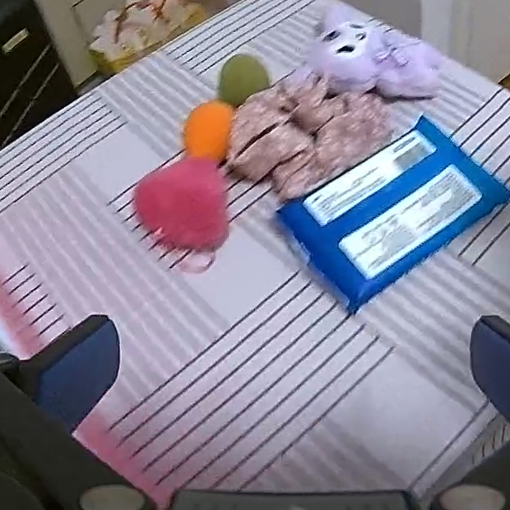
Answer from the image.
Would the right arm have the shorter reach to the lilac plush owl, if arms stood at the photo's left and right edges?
Yes

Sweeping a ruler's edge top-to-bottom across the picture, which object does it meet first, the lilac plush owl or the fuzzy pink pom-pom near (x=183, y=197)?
The lilac plush owl

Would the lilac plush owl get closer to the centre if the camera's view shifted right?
Yes

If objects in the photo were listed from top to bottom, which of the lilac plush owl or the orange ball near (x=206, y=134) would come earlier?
The lilac plush owl

